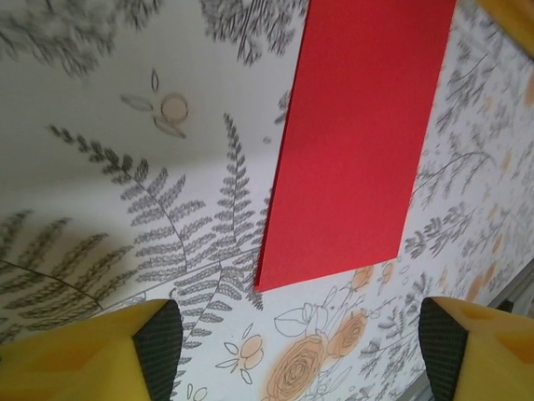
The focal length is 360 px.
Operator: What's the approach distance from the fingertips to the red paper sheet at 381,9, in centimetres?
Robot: ~8.3 cm
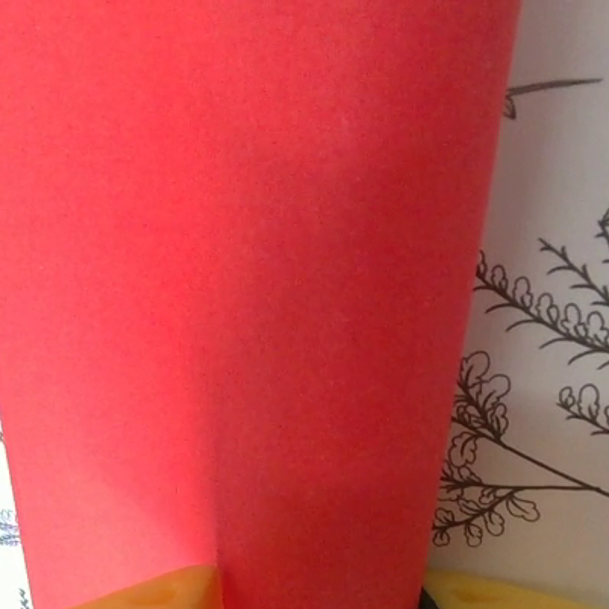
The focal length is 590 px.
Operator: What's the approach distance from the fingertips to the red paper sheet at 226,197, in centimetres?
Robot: ~0.6 cm
